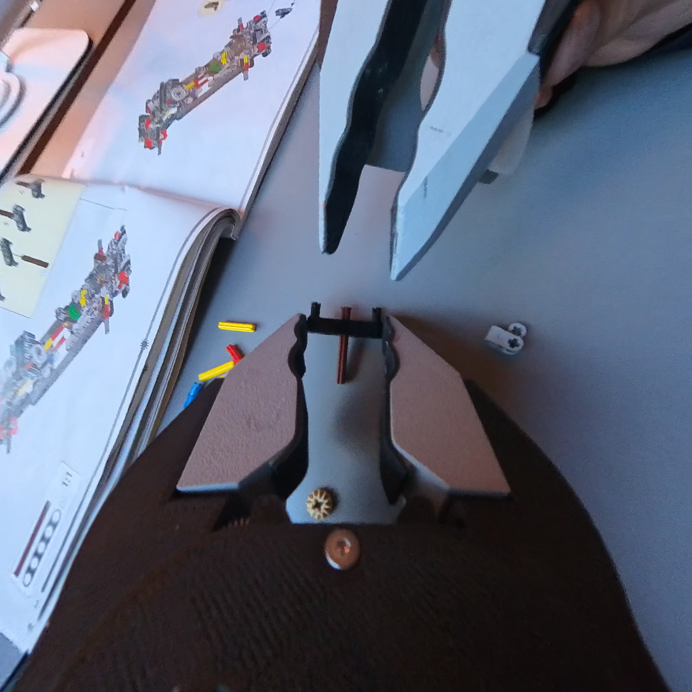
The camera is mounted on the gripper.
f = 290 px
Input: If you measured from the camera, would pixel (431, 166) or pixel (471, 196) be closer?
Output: pixel (431, 166)
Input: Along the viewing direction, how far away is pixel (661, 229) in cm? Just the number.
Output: 13.5
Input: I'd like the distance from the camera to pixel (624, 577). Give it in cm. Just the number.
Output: 10.9
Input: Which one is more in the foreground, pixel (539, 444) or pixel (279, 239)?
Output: pixel (539, 444)
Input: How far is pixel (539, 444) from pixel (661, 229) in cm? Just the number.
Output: 11.6
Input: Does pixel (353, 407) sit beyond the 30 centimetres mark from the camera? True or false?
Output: False.
